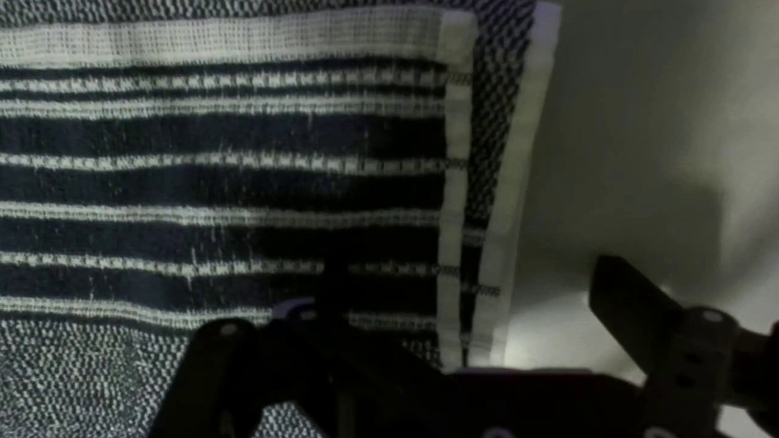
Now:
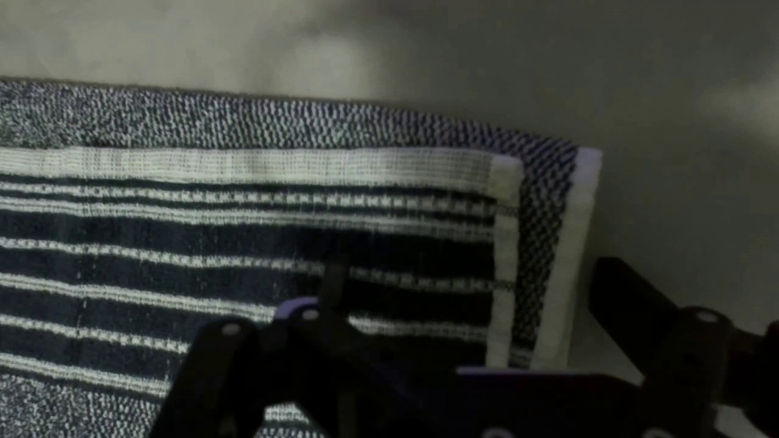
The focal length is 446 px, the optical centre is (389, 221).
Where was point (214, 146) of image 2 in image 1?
[103, 19]
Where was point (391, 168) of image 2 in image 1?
[325, 37]
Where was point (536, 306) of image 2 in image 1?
[490, 184]
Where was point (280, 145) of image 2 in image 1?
[187, 15]
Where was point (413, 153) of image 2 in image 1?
[350, 16]
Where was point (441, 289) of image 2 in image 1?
[390, 173]
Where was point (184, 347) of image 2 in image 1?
[106, 262]
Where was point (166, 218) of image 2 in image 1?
[57, 115]
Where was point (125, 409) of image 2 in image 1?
[49, 333]
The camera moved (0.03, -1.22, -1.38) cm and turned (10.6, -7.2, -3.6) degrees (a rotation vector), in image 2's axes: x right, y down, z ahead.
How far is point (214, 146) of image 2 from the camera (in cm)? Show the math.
Match in image 1: (103, 19)
Lens distortion: small
With the camera's turn undone = (103, 19) rotated by (-10.6, 7.2, 3.6) degrees = (200, 108)
Parallax in y = 108 - 146 = -38 px
Pixels from centre = 108 - 221 = -113 px
Depth = (focal length * move down - pixels from centre * move ahead) / parallax = (446 * (-1.22) - (-113) * (-1.38)) / (-38) = (-544.12 - 155.94) / (-38) = -700.06 / (-38) = 18.4 cm
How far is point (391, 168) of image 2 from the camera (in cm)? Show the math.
Match in image 1: (325, 37)
Lens distortion: small
With the camera's turn undone = (325, 37) rotated by (-10.6, 7.2, 3.6) degrees = (392, 127)
Parallax in y = 127 - 168 = -41 px
Pixels from centre = 127 - 221 = -94 px
Depth = (focal length * move down - pixels from centre * move ahead) / parallax = (446 * (-1.22) - (-94) * (-1.38)) / (-41) = (-544.12 - 129.72) / (-41) = -673.84 / (-41) = 16.4 cm
